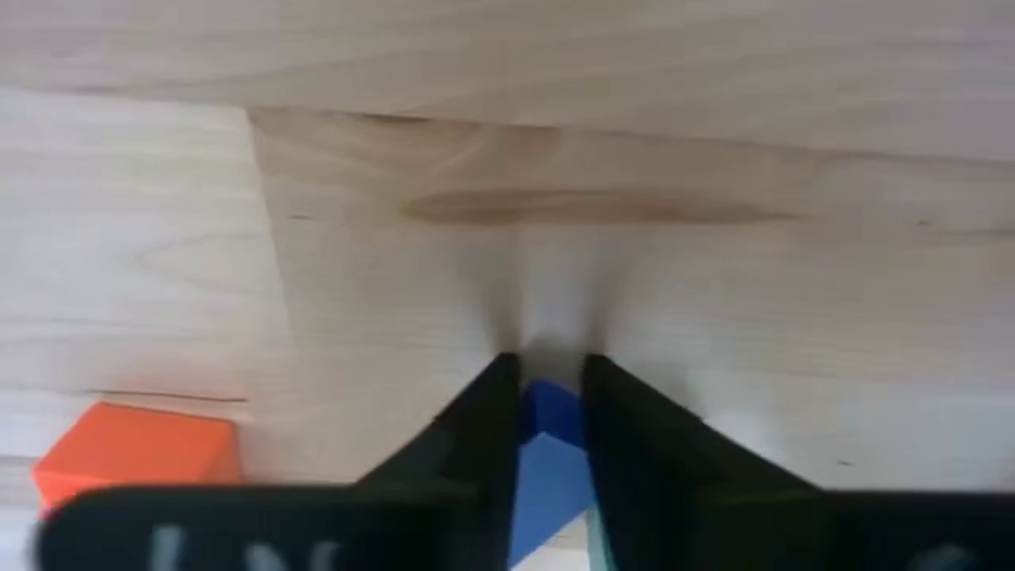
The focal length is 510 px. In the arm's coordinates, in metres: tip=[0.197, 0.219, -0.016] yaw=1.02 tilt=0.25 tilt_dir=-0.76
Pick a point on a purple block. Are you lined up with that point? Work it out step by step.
Purple block: pixel (546, 416)
Going straight down, the gripper lands at: (555, 368)
Gap right in the picture ≈ -0.002 m
Gap up in the picture ≈ 0.001 m
Picture right, in the arm's axes = (cos(yaw), sin(yaw)) = (cos(1.02), sin(1.02)) = (0.523, 0.852)
Picture up, in the arm's axes = (-sin(yaw), cos(yaw)) = (-0.852, 0.523)
Move = gap right × picture right + gap up × picture up = -0.002 × (0.523, 0.852) + 0.001 × (-0.852, 0.523) = (-0.002, -0.001) m
Goal = tip + move = (0.197, 0.219) + (-0.002, -0.001) = (0.195, 0.218) m
Length of the move = √((-0.002)² + (-0.001)²) = 0.002 m
Lined up (within 0.02 m)? 0.002 < 0.02, so yes
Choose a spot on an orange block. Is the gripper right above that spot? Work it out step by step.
Orange block: pixel (135, 452)
Going straight down, the gripper lands at: (555, 368)
Gap right in the picture ≈ -0.087 m
Gap up in the picture ≈ -0.013 m
Picture right, in the arm's axes = (cos(yaw), sin(yaw)) = (cos(1.02), sin(1.02)) = (0.523, 0.852)
Picture up, in the arm's axes = (-sin(yaw), cos(yaw)) = (-0.852, 0.523)
Move = gap right × picture right + gap up × picture up = -0.087 × (0.523, 0.852) + (-0.013) × (-0.852, 0.523) = (-0.034, -0.081) m
Goal = tip + move = (0.197, 0.219) + (-0.034, -0.081) = (0.163, 0.138) m
Length of the move = √((-0.034)² + (-0.081)²) = 0.088 m
Lined up (within 0.02 m)? 0.088 ≥ 0.02, so no
